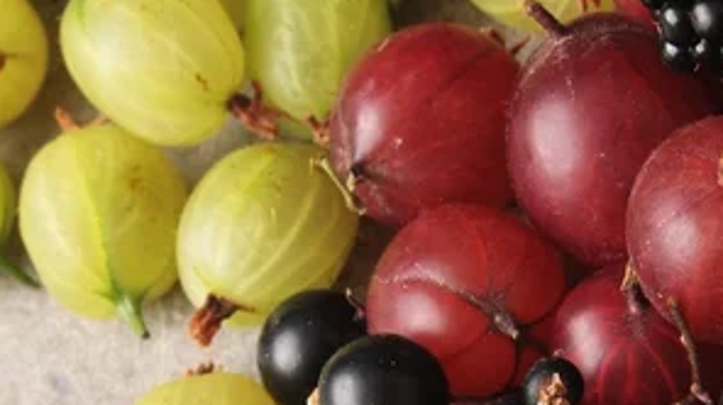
Of the two, the dark red gooseberry @ 594,130 and pixel 23,91, which one is farther back?
Answer:
pixel 23,91
What is the depth value of pixel 113,162?
Answer:
26.1 centimetres
Tell me the distance between the dark red gooseberry @ 594,130 and pixel 113,162.
Answer:
5.0 centimetres
How far does the camera sit from pixel 484,96?
Answer:
24.7 centimetres
